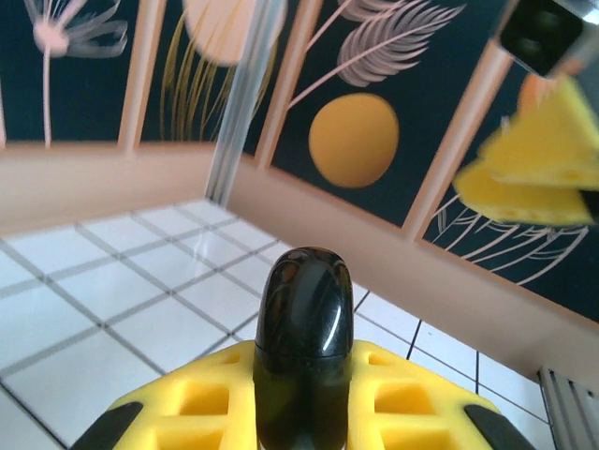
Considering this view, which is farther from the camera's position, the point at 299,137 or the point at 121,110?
the point at 299,137

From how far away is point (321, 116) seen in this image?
0.734 metres

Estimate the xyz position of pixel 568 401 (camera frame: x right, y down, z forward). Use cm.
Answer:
(41.3, 26.6, 55.9)

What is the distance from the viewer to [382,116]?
68.2 centimetres

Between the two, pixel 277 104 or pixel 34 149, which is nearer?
pixel 34 149

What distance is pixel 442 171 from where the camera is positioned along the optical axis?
0.654m

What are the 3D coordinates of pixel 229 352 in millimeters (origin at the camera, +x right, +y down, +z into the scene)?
(-15, 28, 83)

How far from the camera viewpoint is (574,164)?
132 mm

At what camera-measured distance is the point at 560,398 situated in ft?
1.842

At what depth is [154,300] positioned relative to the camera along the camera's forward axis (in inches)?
18.04

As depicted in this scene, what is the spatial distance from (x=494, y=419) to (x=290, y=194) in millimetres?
744

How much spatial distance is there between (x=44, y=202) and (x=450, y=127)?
64.9 cm

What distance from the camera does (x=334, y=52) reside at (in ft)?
2.285

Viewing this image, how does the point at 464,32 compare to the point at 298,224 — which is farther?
the point at 298,224

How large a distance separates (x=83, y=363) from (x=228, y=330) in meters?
0.159

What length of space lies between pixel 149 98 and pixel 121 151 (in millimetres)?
97

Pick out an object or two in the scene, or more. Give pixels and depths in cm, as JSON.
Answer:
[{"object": "glossy black case", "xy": [304, 309], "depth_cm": 7.2}]

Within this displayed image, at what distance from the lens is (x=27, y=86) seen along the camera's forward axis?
441mm
